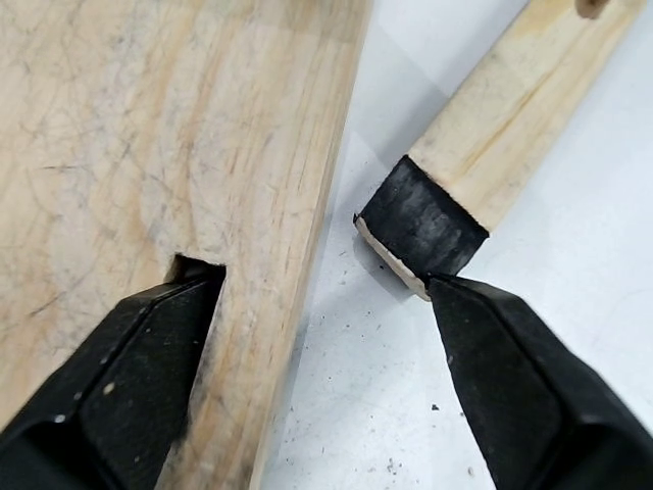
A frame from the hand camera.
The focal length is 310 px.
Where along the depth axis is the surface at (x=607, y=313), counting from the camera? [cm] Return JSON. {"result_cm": 10.9}
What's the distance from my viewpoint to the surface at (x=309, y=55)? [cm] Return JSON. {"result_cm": 10.1}
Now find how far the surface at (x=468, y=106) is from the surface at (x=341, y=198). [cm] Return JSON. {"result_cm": 4.9}
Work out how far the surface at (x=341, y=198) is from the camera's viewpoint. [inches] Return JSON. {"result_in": 4.5}
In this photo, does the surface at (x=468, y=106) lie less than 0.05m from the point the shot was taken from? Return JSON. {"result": false}
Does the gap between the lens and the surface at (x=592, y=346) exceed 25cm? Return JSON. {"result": false}
